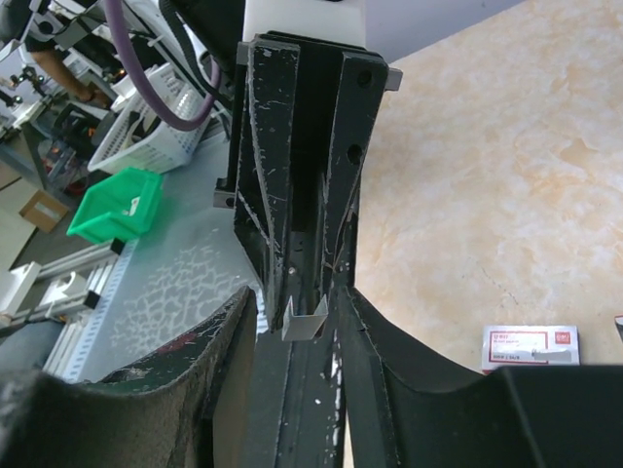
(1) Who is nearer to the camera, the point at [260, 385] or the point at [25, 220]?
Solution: point at [260, 385]
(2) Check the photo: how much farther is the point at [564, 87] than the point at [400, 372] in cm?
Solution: 40.3
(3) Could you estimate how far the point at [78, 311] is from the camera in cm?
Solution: 75.7
